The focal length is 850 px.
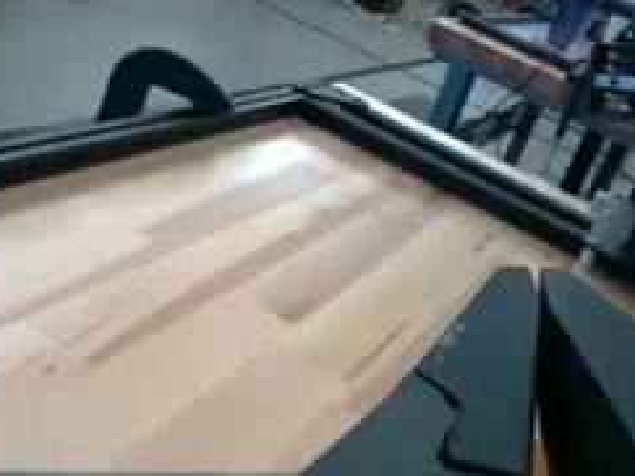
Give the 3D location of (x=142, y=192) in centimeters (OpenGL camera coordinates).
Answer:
(-10.5, 3.0, -54.9)

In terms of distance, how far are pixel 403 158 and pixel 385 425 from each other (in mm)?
727

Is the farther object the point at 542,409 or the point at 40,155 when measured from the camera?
the point at 40,155

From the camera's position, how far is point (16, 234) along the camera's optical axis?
46.4 cm

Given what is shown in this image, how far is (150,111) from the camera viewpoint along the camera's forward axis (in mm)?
730

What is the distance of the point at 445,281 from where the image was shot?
1.877 ft

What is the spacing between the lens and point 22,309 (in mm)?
411

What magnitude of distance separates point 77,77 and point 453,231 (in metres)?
2.643

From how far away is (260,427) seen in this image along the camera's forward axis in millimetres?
385

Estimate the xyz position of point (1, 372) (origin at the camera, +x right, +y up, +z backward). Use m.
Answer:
(-0.123, -0.052, -0.371)

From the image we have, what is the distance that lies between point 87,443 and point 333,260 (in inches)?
8.97

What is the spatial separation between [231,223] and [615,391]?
1.595ft

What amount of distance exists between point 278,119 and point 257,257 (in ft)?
0.934

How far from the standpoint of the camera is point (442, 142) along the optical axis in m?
0.857

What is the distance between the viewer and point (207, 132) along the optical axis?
0.689m

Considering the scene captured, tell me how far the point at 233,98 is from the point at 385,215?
7.65 inches

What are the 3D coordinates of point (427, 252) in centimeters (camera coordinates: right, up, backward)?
(8.1, -1.0, -61.0)

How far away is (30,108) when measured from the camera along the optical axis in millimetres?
2753

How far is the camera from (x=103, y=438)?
0.355 metres
